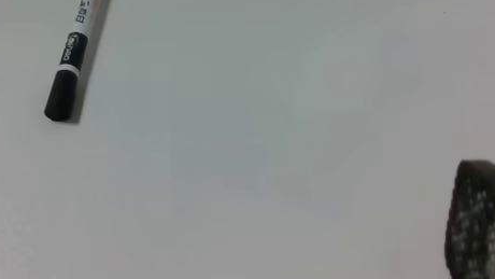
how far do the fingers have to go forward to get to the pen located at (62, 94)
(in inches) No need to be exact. Something like 11 inches.
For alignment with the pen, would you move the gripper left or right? Pretty sure it's left.
